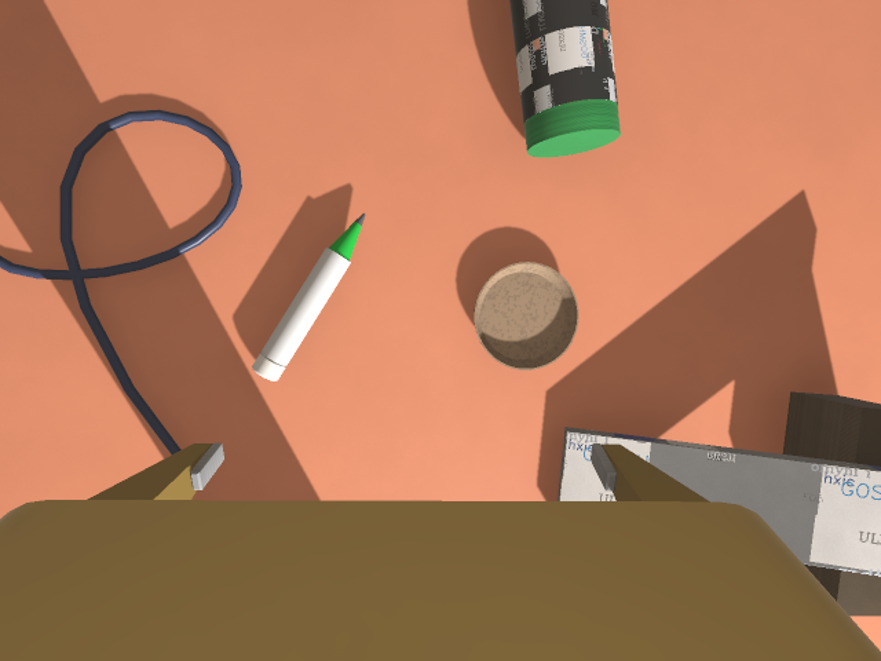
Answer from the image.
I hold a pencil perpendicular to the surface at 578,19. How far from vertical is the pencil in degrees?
2

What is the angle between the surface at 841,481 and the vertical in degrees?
72

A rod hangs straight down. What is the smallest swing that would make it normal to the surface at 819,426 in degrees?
90

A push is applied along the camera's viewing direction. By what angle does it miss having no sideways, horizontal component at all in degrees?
9

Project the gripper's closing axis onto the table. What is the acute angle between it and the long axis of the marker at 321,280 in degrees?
58

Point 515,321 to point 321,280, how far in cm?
12

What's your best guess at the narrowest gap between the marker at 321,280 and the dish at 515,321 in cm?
8

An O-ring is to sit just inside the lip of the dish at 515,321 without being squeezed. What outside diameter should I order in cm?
6

